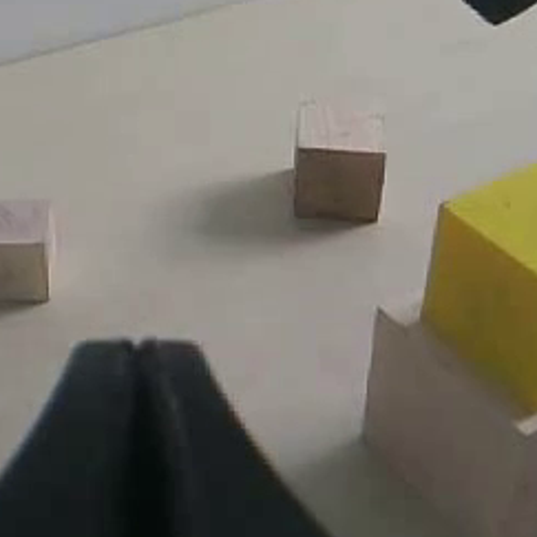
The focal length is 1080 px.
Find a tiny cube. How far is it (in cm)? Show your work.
Pixel: (14, 235)
Endpoints: (13, 199), (13, 301)
Span in the image = 301 - 199 = 102 px
Physical span ≈ 5.4 cm
Depth = focal length · physical span / span in the image = 1080 · 5.4 / 102 = 57.2 cm
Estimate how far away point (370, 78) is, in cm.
76.1
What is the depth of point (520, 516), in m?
0.428
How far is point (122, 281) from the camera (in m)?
0.591
